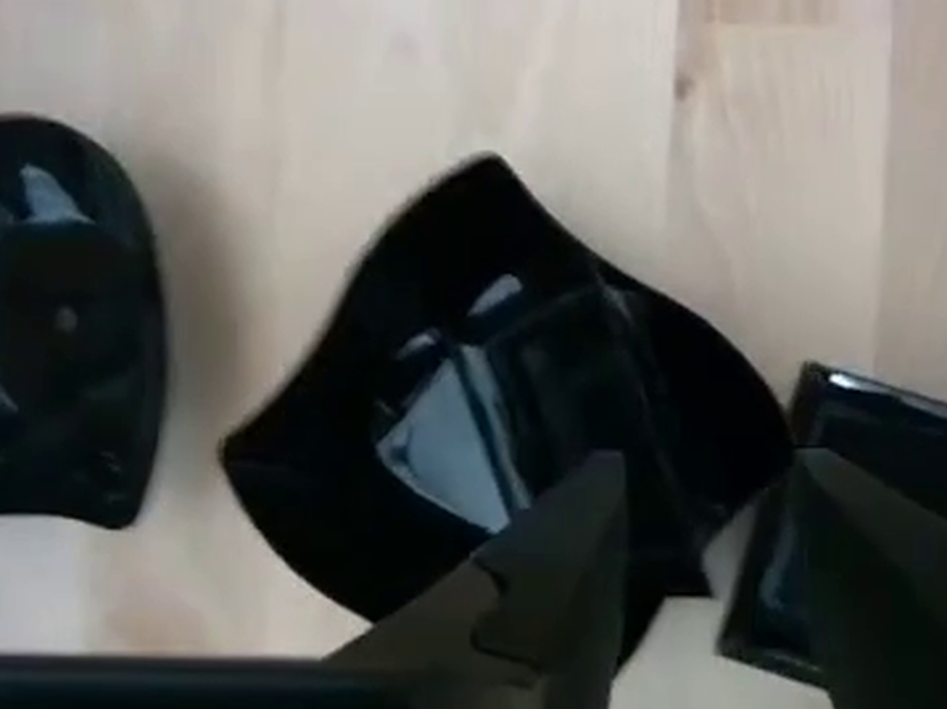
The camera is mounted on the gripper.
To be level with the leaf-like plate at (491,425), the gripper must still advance 0.063 m.
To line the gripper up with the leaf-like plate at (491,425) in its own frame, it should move 0.033 m to the left and 0.022 m down.
